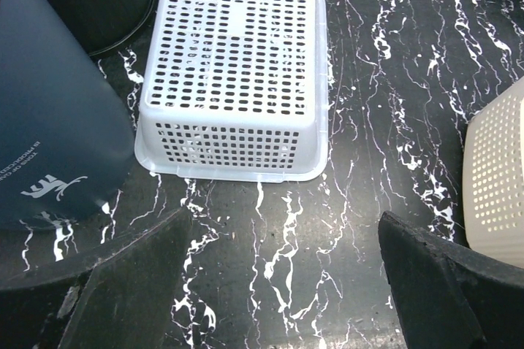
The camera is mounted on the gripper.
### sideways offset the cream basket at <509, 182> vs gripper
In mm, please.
right by 262 millimetres

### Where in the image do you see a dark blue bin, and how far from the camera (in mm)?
<50, 123>, 257 millimetres

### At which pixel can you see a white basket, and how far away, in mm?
<240, 71>, 362 millimetres

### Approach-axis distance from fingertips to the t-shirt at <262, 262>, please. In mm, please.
This photo doesn't show any t-shirt.

